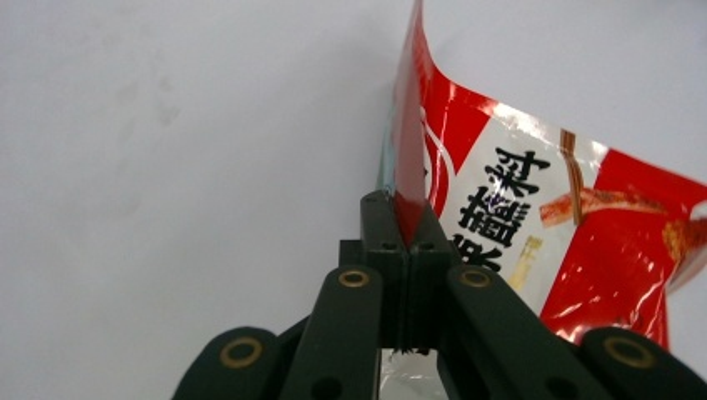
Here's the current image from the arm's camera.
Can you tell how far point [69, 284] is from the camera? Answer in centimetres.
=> 16.2
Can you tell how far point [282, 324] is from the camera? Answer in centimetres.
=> 15.4
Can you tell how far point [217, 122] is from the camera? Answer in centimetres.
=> 19.7
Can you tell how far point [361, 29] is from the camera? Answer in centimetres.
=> 22.6
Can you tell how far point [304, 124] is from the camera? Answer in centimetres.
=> 19.6
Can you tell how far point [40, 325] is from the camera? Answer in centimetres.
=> 15.5
